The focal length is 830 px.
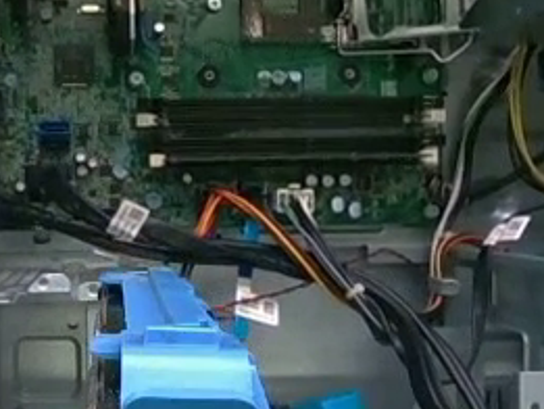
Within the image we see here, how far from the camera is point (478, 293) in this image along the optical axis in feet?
1.315

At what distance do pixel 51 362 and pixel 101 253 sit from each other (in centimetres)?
8.8

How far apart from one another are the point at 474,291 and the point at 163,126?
16.9cm

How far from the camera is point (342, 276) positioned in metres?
0.398

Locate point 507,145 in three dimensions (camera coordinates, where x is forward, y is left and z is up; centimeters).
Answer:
(48.2, -12.5, 3.2)

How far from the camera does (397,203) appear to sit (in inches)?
18.24

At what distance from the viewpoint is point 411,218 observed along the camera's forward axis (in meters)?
0.467

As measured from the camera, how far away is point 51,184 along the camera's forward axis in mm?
380

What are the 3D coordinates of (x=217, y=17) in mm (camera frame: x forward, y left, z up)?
(442, 29, 99)

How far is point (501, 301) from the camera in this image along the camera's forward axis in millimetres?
405

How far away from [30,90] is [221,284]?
0.468ft

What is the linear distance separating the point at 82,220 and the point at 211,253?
0.061m

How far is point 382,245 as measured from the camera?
468 mm

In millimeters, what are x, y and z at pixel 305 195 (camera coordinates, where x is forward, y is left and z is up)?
(428, -15, 5)

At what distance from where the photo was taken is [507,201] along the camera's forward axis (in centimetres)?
48.0

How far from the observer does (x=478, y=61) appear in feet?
1.576
